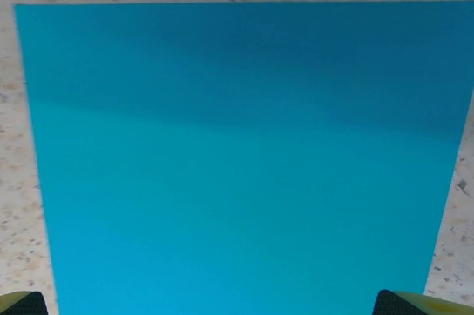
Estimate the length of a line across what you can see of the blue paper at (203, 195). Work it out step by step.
Physical size ≈ 18.9 cm
Endpoints: (43, 196), (446, 194)
Apparent size = √((446 − 43)² + (196 − 194)²) = 403 px
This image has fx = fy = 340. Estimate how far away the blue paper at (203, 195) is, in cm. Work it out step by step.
Depth = focal length × physical size / apparent size = 340 × 18.9 / 403 = 15.9 cm
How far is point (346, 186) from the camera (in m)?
0.15
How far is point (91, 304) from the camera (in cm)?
18.8
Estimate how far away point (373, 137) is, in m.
0.14
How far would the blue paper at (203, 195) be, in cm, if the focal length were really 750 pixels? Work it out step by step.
Depth = focal length × physical size / apparent size = 750 × 18.9 / 403 = 35.2 cm
